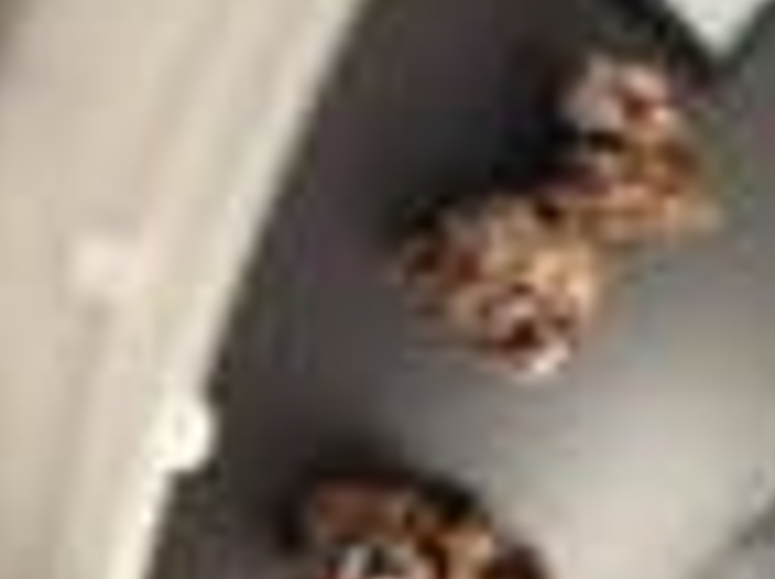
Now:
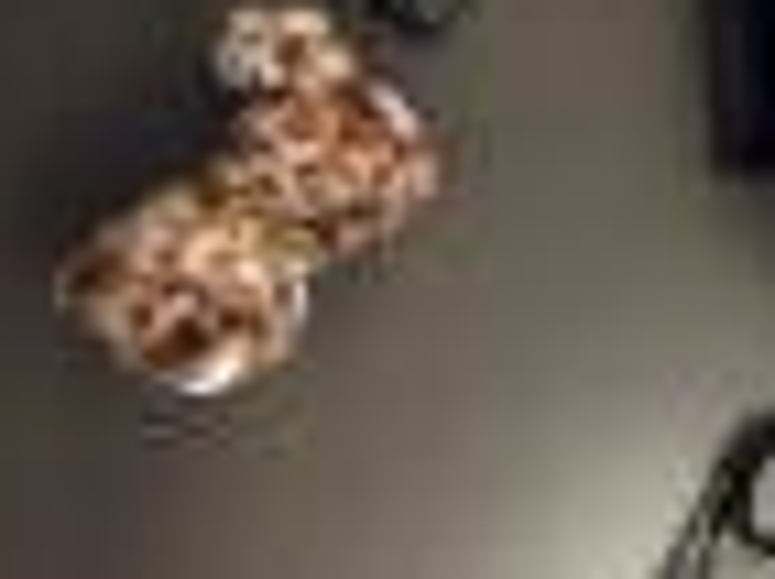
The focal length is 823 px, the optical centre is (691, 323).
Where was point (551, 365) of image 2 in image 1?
[735, 352]
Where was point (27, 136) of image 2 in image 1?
[370, 116]
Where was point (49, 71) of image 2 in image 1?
[396, 60]
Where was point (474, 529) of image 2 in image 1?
[649, 472]
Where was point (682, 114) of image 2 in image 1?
out of view
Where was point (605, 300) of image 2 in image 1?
out of view
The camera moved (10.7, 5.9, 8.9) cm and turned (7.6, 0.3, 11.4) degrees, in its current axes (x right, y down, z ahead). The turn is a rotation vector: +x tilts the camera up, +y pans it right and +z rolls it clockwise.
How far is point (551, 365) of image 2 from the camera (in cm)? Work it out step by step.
Same point in image 1: (735, 352)
Lens distortion: small
Corrected for the turn = (735, 352) rotated by (-7.6, -0.3, -11.4) degrees = (747, 453)
Disparity in x = 747 - 551 = 196 px
Pixels from centre = 747 - 691 = 56 px
Depth = (focal length · move right - pixels from centre · move ahead) / disparity = (823 · 10.7 - 56 · 8.9) / 196 = (8806.1 - 498.4) / 196 = 8307.7 / 196 = 42.4 cm
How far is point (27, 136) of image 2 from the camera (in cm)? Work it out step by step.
Same point in image 1: (370, 116)
Lens distortion: too large to triangulate
Depth by eye ≈ 26.5 cm
